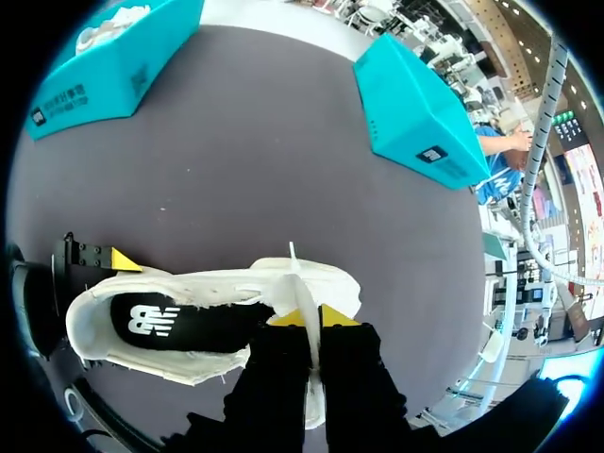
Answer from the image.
In camera coordinates, the spot at pixel (327, 142) has a depth of 0.292 metres.
Checking the black insole at (180, 322) against the spot at pixel (169, 153), the one with less depth is the black insole at (180, 322).
The spot at pixel (166, 127) appears at a camera distance of 0.179 metres.
The camera depth at the spot at pixel (235, 325) is 0.146 metres.
Subtracting the depth of the spot at pixel (264, 206) from that of the spot at pixel (327, 140) gives 0.061 metres.
Relative to the camera, the spot at pixel (436, 108) sits at a depth of 0.492 metres.
